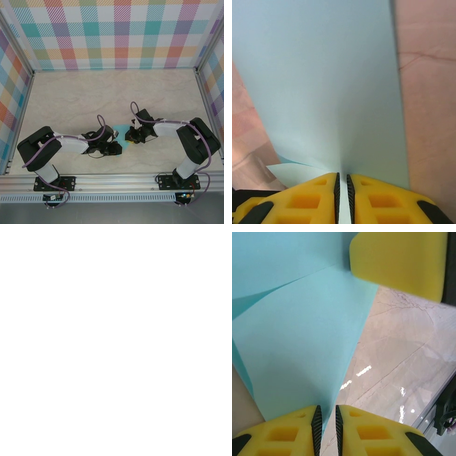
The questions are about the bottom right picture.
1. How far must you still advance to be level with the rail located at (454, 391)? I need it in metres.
0.132
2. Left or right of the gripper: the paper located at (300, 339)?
left
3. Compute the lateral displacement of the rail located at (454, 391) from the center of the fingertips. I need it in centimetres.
right 18.1
